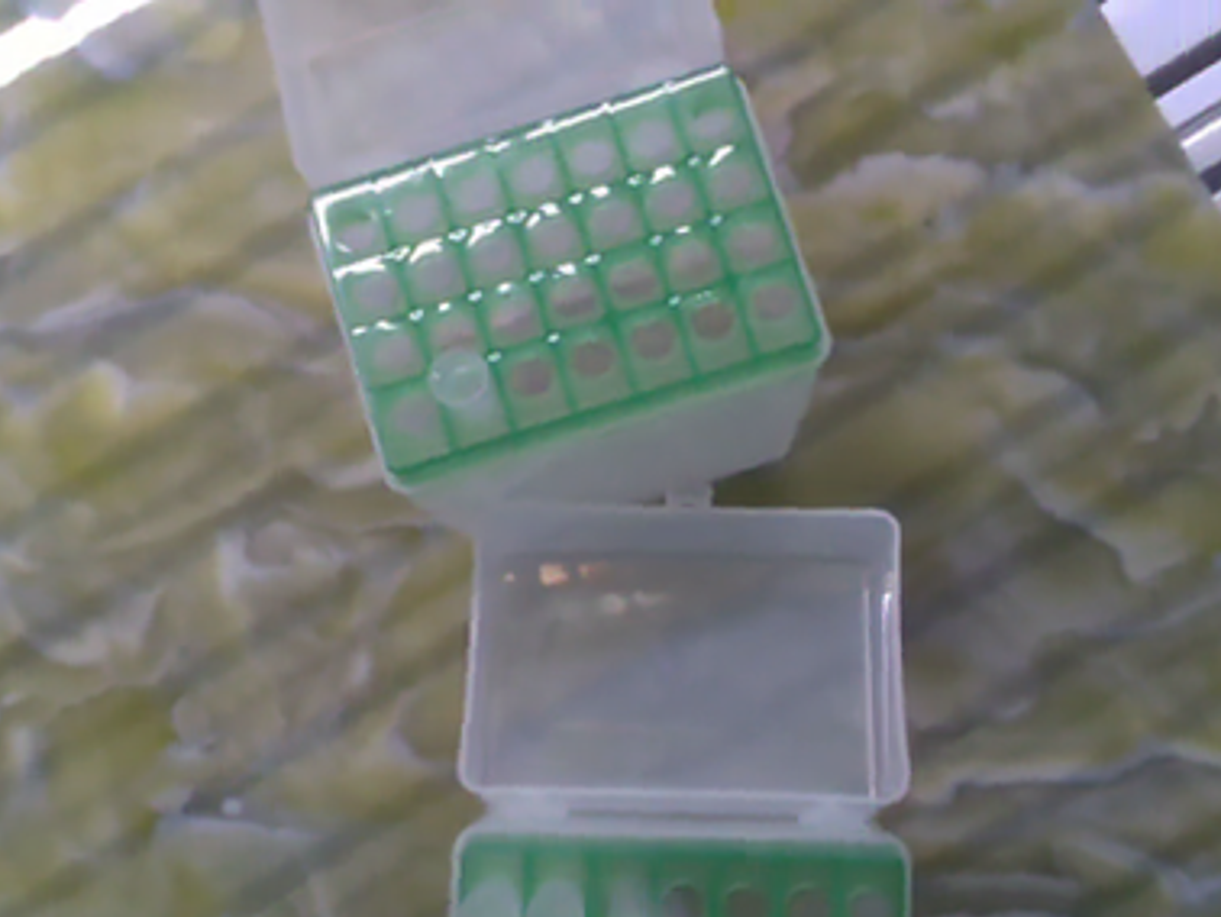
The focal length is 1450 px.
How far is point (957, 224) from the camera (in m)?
0.529
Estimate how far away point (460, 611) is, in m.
0.530
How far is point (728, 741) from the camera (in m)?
0.525
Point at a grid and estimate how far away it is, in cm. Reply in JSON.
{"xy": [566, 272], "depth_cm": 39.4}
